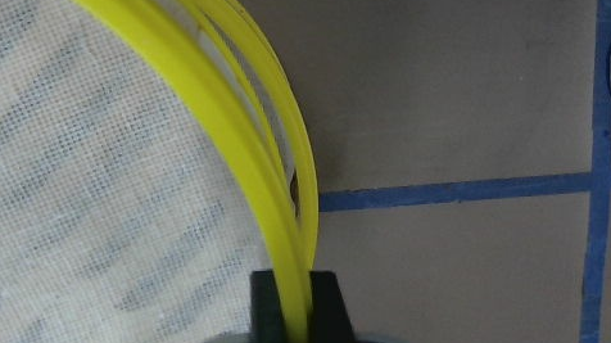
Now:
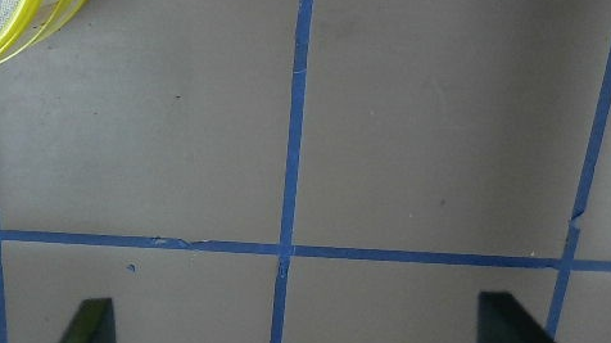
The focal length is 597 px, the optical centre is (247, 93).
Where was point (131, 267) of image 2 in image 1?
out of view
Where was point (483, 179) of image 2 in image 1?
out of view
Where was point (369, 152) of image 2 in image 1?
out of view
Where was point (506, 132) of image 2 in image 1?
out of view
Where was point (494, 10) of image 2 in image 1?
out of view
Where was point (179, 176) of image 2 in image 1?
out of view
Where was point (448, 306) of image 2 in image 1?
out of view
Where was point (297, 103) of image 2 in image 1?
out of view
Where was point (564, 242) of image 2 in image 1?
out of view
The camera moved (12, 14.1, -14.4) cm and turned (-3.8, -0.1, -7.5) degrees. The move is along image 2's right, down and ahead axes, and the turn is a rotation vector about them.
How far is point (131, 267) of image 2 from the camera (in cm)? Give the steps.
Match in image 1: out of view, so can't triangulate
Estimated depth ≈ 50.7 cm
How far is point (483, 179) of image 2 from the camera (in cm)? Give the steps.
Match in image 1: out of view, so can't triangulate
Estimated depth ≈ 47.9 cm
